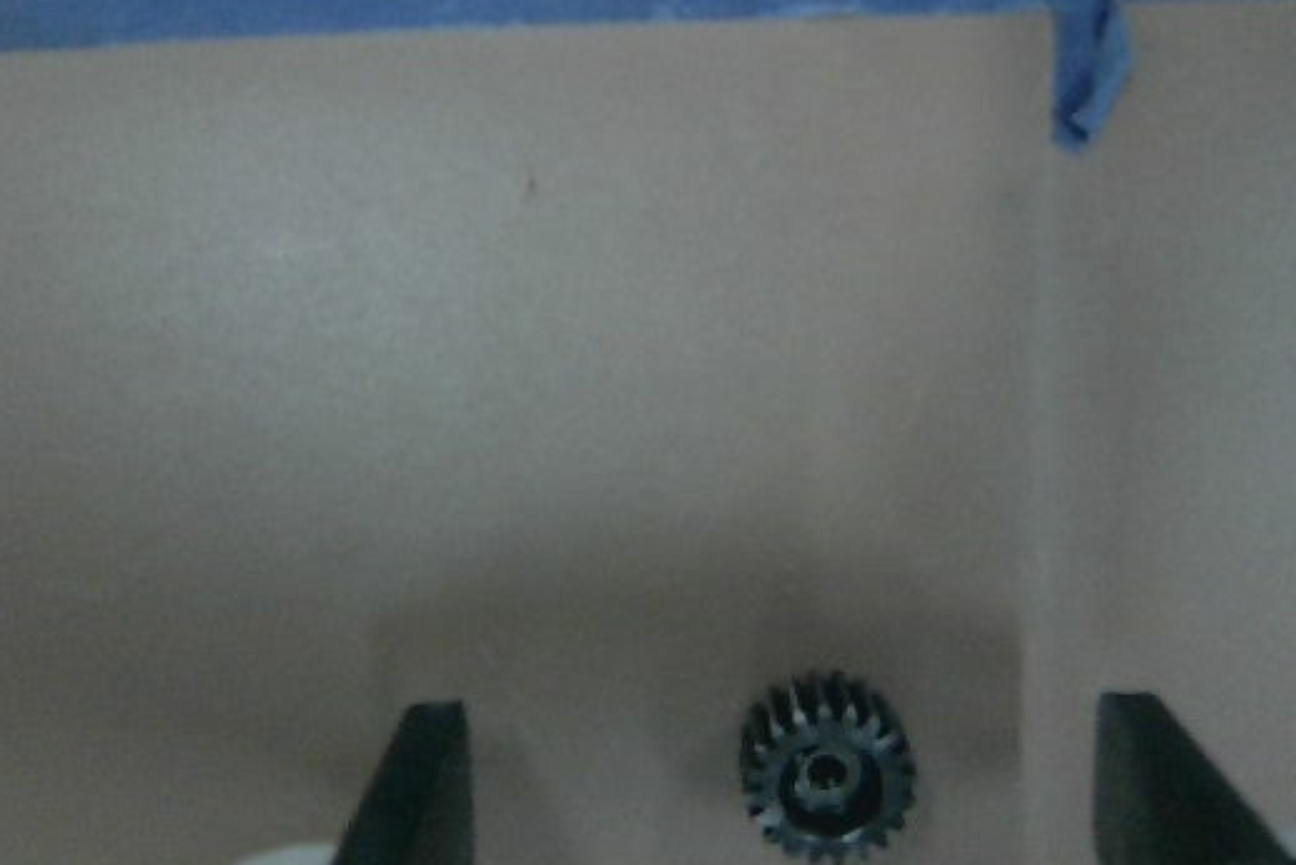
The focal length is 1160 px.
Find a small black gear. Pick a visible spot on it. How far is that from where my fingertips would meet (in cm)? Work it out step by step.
Where the fingertips would meet: at (776, 735), depth ≈ 16.0 cm
Small black gear: at (825, 763), depth ≈ 15.2 cm
Forward = object depth − fingertip depth = 15.2 − 16.0 = -0.8 cm
Right of the fingertips ≈ 0.6 cm
Down from the fingertips ≈ 0.1 cm
Distance = √(forward² + right² + down²) = √((-0.8)² + 0.6² + 0.1²) = 1.0 cm
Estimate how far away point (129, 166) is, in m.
0.143
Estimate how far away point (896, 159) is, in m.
0.146
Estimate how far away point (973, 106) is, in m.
0.145
